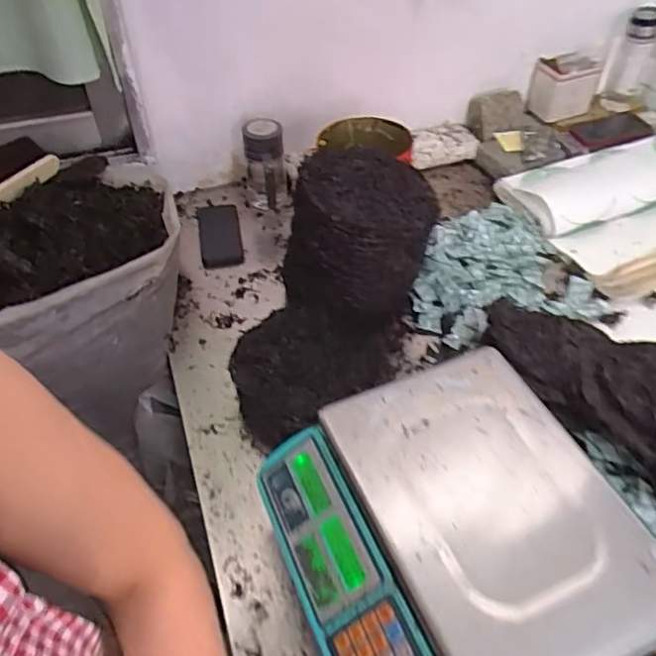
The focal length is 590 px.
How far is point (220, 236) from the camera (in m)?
1.107
